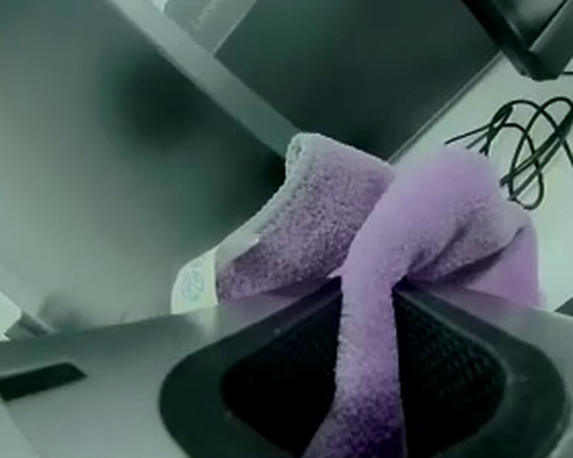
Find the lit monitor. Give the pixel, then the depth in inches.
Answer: lit monitor not visible
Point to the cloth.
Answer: <409, 220>
